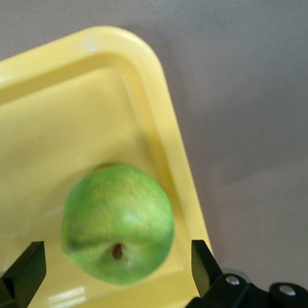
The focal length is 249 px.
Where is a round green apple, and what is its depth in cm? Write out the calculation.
Position in the image: (118, 223)
Edges: (97, 277), (139, 170)
Apparent size = √((139 − 97)² + (277 − 170)²) = 115 px
Real size ≈ 7.6 cm
Depth = focal length × real size ÷ apparent size = 249 × 7.6 ÷ 115 = 16.5 cm
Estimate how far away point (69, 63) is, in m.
0.143
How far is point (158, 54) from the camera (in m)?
0.176
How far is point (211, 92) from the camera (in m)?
0.190
